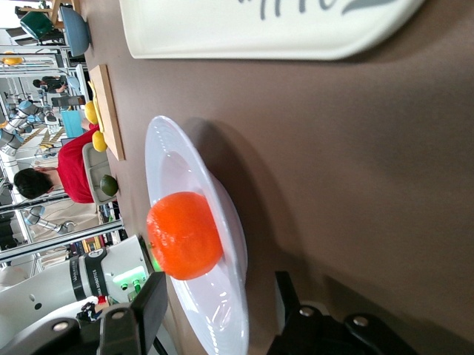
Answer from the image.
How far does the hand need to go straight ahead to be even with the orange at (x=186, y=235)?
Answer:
51 mm.
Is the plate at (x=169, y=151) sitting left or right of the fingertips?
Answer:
Left.
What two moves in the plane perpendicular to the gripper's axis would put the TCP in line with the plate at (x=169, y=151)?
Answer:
Left by 50 mm, up by 72 mm.
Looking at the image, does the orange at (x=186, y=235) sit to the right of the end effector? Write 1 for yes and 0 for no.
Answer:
0
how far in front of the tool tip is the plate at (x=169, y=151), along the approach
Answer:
99 mm.
